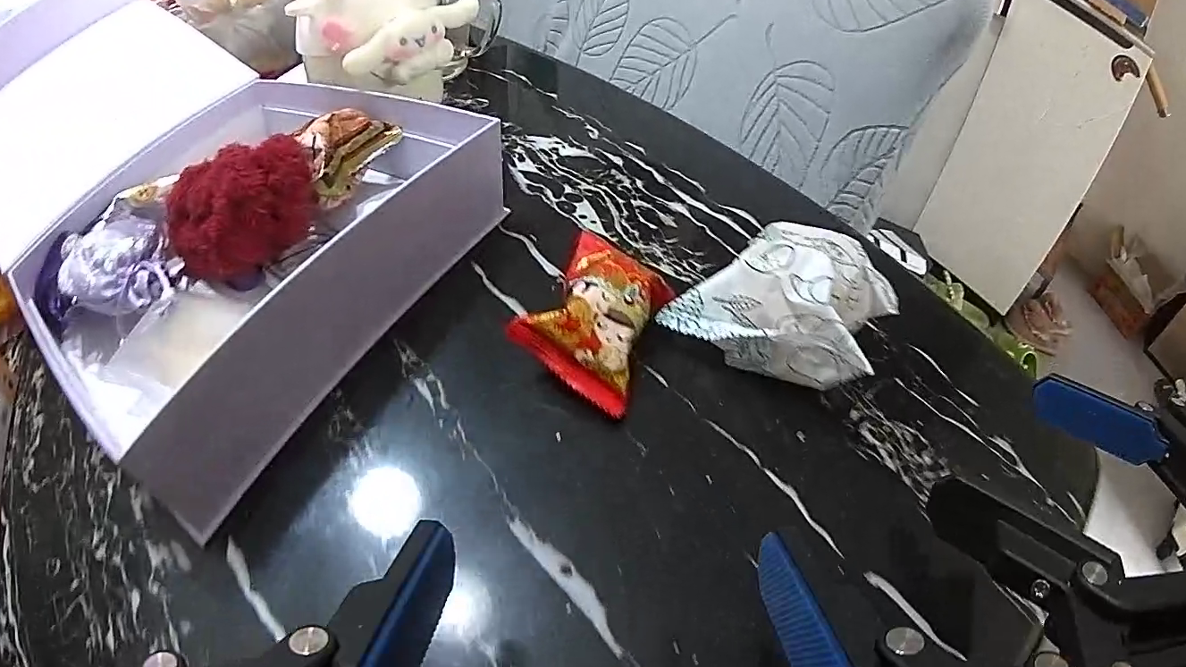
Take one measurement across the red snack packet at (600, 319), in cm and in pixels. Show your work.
Actual size: about 5.6 cm
Edge pixels: (560, 378), (639, 263)
Size in pixels = sqrt((639 - 560)^2 + (378 - 263)^2) = 140 px
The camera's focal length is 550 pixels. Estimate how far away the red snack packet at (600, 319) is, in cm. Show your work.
Distance from the camera = focal length * actual size / size in pixels = 550 * 5.6 / 140 = 22.0 cm
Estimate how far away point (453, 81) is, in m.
0.40
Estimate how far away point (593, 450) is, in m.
0.20
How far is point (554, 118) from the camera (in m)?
0.36
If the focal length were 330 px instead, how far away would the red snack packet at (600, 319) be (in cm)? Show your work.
Distance from the camera = focal length * actual size / size in pixels = 330 * 5.6 / 140 = 13.2 cm
